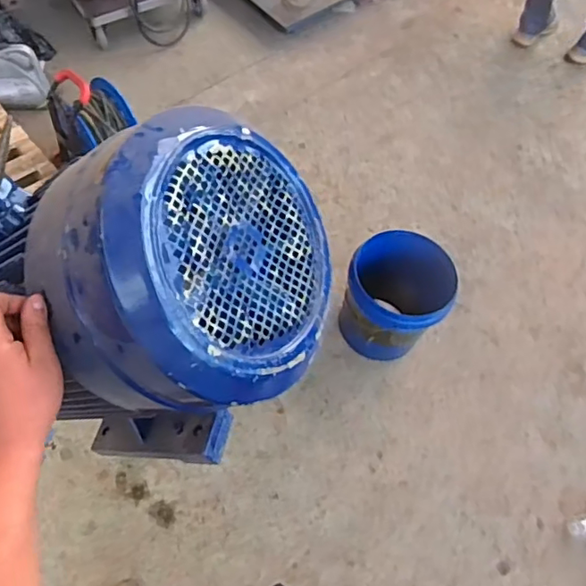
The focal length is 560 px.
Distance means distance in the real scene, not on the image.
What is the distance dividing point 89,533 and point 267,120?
172.7 cm

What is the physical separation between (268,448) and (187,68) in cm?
174.0

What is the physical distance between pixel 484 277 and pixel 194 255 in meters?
1.747

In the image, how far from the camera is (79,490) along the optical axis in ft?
5.113

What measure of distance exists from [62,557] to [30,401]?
49.92 inches

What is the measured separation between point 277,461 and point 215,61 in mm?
1773

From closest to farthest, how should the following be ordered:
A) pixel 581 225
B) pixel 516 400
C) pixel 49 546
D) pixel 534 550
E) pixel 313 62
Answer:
pixel 49 546 < pixel 534 550 < pixel 516 400 < pixel 581 225 < pixel 313 62

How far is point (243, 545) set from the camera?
1.561m

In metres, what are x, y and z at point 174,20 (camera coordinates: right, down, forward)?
(-0.549, -1.244, 2.442)

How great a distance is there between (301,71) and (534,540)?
2.008 meters

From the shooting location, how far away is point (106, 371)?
498 mm

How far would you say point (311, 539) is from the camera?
1586mm

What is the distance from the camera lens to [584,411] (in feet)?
6.109

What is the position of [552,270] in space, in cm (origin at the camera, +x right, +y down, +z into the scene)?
(88.0, -8.7, 209.6)

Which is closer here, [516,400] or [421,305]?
[421,305]

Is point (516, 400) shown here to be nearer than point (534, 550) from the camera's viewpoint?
No

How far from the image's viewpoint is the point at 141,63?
2520 mm

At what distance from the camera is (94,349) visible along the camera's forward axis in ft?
1.581

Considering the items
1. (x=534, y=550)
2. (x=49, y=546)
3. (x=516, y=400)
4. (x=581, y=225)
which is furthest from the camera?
(x=581, y=225)

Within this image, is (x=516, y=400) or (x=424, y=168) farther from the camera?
(x=424, y=168)

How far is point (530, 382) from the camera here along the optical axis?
6.272 ft

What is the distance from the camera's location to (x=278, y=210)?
591mm

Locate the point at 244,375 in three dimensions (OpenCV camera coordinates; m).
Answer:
(-0.048, 0.073, 0.506)
